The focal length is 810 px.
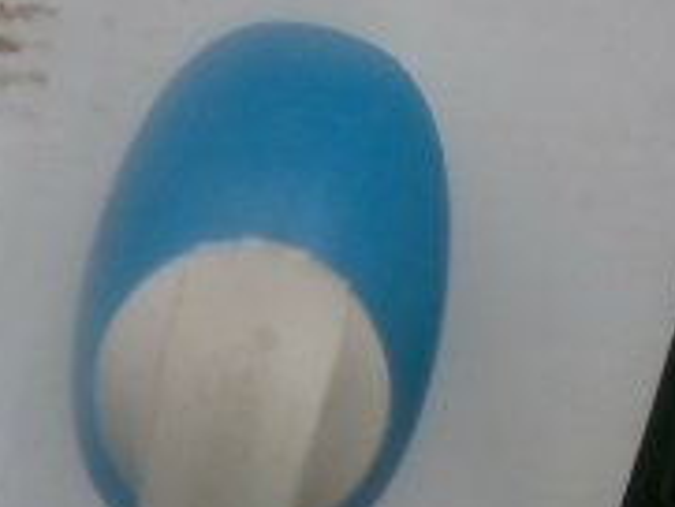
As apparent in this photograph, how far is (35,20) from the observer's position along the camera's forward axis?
0.865 feet

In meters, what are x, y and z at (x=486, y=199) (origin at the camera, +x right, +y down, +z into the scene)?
(0.048, -0.017, 0.279)

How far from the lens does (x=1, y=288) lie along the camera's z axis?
0.877 ft

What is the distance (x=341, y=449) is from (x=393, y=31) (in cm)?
21.0

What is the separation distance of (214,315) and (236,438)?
0.043ft

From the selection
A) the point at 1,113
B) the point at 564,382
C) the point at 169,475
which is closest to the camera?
the point at 169,475

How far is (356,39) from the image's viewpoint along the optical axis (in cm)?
27.0

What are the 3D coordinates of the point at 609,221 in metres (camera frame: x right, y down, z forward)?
(0.088, -0.010, 0.282)

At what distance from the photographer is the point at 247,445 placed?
0.08 m

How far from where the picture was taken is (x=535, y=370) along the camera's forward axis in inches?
11.15

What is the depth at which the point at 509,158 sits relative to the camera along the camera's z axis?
27.9 cm

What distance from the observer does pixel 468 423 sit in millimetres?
282

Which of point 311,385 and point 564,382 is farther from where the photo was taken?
point 564,382

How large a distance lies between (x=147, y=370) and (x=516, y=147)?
216 mm

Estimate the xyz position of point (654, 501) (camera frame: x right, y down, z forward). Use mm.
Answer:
(154, 122, 410)

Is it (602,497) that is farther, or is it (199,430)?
(602,497)

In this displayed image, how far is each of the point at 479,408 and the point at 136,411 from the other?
0.22 metres

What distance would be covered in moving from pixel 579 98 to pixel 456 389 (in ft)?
0.34

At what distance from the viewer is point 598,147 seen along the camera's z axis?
0.28 meters

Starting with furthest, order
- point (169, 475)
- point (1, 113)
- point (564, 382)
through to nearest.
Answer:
1. point (564, 382)
2. point (1, 113)
3. point (169, 475)

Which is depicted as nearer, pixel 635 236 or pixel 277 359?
pixel 277 359

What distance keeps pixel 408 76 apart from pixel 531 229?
0.212 feet

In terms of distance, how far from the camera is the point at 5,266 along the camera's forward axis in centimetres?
26.7
